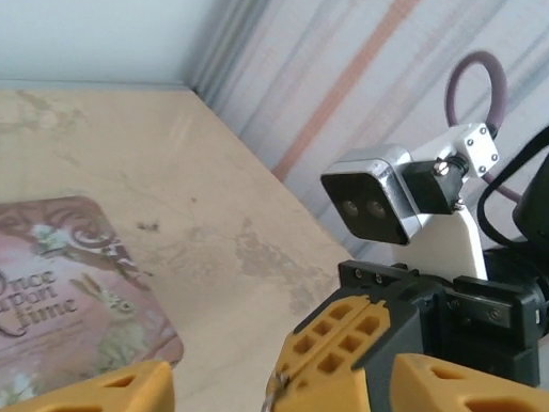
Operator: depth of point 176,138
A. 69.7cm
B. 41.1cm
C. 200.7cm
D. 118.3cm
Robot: A
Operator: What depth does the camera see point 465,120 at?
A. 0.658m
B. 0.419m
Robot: A
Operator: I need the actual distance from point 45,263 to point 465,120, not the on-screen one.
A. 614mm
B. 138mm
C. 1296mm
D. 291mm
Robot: A
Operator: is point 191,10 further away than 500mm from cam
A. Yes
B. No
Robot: A
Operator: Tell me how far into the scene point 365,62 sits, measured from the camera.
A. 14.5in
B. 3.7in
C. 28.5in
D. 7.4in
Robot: C
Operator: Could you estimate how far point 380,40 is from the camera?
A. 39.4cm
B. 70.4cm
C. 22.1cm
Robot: B
